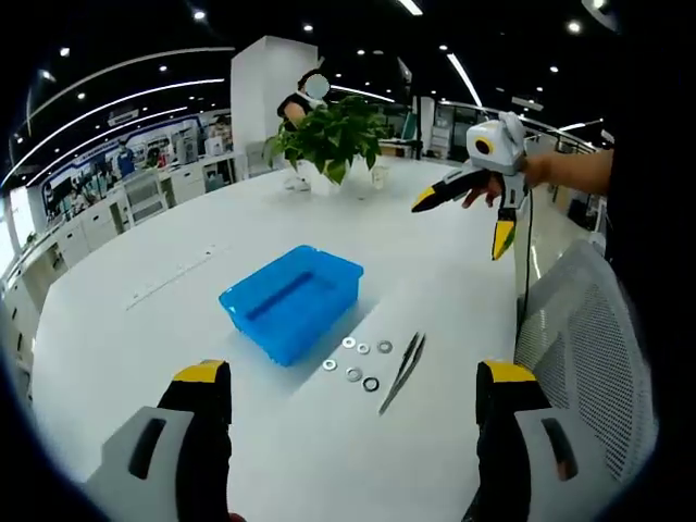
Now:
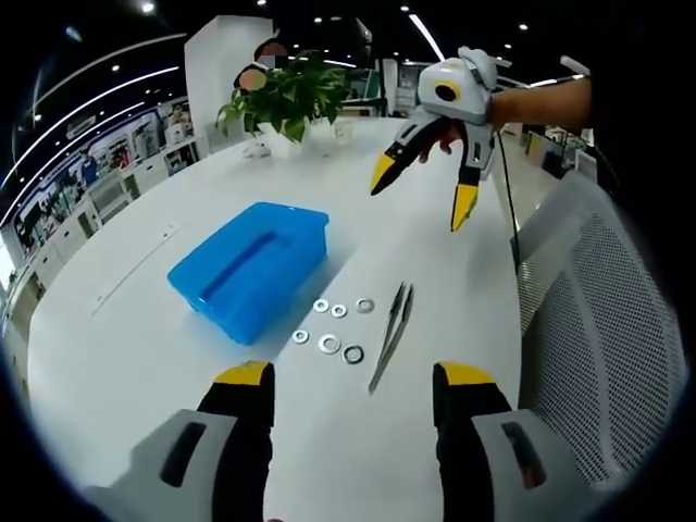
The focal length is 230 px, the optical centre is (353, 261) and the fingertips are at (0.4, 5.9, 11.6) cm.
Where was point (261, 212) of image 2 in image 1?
[305, 254]
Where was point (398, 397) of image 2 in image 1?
[402, 421]
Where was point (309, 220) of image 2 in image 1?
[347, 270]
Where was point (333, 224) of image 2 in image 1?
[366, 276]
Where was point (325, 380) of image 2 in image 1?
[346, 402]
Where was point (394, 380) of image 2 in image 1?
[401, 408]
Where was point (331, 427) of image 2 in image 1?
[346, 438]
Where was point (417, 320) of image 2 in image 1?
[425, 362]
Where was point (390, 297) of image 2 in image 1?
[406, 343]
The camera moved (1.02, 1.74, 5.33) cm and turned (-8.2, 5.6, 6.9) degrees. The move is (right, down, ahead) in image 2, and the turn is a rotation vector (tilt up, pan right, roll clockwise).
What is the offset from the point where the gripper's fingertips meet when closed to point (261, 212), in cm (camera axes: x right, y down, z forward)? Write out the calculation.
Match in image 1: (305, 254)
Lens distortion: too large to triangulate
Depth by eye ≈ 29.7 cm
Right of the camera ≈ -12.8 cm
Down from the camera ≈ -6.8 cm
From the fingertips = (right, down, depth) - fingertips = (-12.8, -6.8, 29.7) - (0.4, 5.9, 11.6) = (-13.2, -12.7, 18.1) cm
Between the fingers? no
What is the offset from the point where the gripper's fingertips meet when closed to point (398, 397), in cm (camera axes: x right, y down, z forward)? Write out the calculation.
Match in image 1: (402, 421)
Lens distortion: too large to triangulate
Depth by eye ≈ 15.6 cm
Right of the camera ≈ 3.6 cm
Down from the camera ≈ 10.8 cm
From the fingertips = (right, down, depth) - fingertips = (3.6, 10.8, 15.6) - (0.4, 5.9, 11.6) = (3.2, 4.9, 4.0) cm
Between the fingers? no
